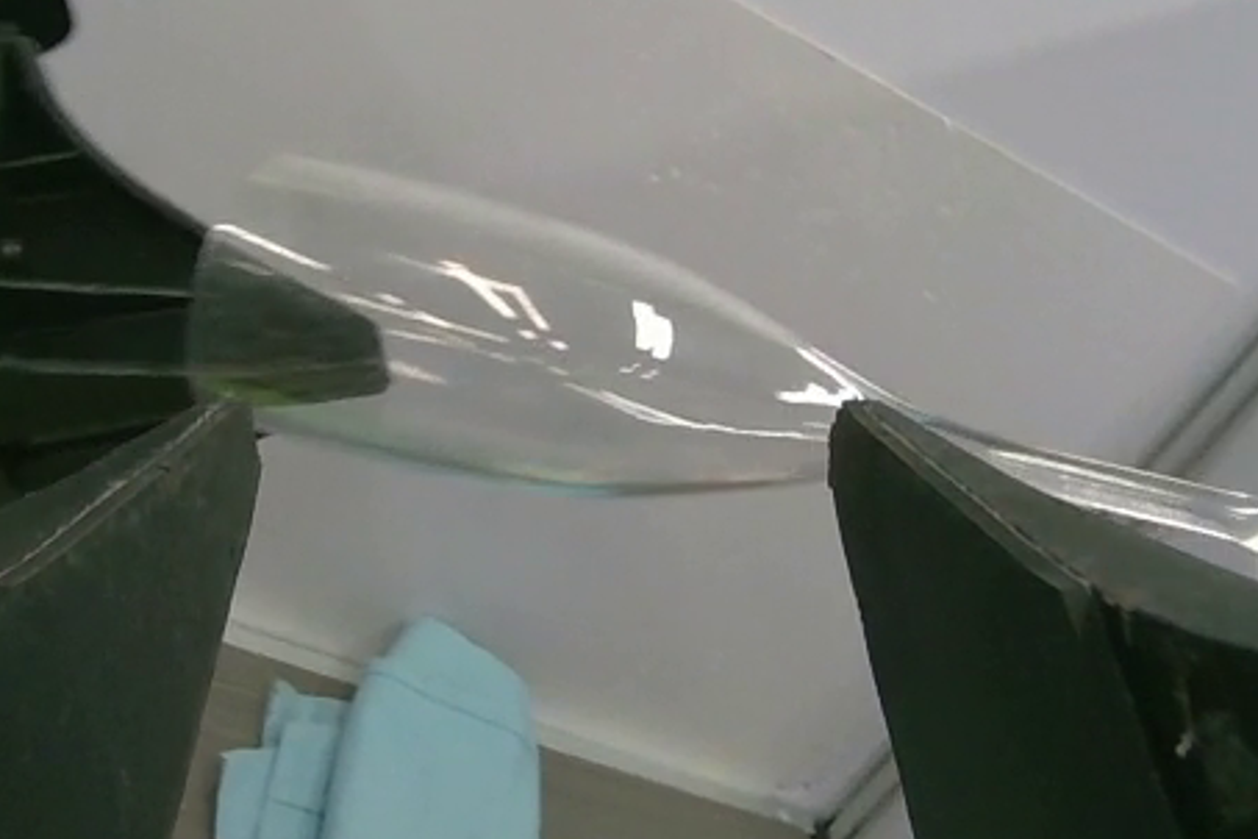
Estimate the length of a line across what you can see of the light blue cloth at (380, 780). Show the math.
Actual span: about 21.4 cm
Endpoints: (223, 780), (537, 780)
Apparent span = 537 - 223 = 314 px
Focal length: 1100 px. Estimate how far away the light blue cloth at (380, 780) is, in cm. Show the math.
Depth = focal length * actual span / apparent span = 1100 * 21.4 / 314 = 75.0 cm
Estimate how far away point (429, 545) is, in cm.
84.5
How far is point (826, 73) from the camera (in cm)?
70.0
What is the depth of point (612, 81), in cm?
69.3
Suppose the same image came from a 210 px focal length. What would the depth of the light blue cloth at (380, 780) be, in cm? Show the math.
Depth = focal length * actual span / apparent span = 210 * 21.4 / 314 = 14.3 cm
